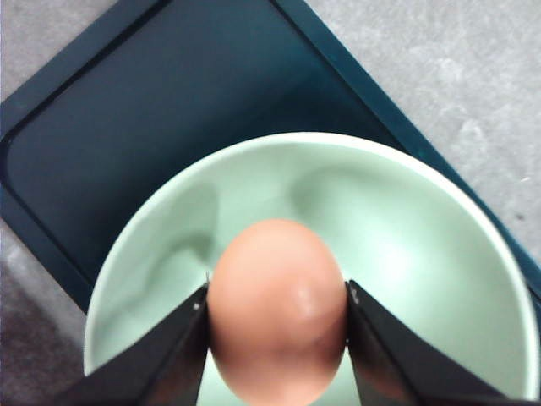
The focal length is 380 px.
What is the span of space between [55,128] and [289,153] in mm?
116

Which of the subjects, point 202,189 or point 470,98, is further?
point 470,98

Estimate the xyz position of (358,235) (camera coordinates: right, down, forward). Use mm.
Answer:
(33, 14, 162)

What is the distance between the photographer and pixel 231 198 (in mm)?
144

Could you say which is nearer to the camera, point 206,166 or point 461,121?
point 206,166

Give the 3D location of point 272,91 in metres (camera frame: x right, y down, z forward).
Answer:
(-0.004, -0.050, 0.174)

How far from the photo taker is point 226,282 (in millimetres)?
102

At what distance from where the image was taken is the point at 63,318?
0.17m

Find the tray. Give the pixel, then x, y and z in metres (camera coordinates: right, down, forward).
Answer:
[127, 126], at (-0.070, -0.034, 0.174)

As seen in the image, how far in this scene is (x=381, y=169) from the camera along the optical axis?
0.12 metres

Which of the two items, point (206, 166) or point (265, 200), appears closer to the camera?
point (206, 166)

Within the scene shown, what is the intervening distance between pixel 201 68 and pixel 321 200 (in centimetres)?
8.2

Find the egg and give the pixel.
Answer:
(277, 309)

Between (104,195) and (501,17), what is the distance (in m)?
0.20

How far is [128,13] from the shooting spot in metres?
0.17

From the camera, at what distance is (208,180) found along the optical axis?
0.410 feet

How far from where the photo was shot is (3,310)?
0.568ft

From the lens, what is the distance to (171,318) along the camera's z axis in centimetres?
10.0

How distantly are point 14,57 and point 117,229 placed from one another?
93 mm
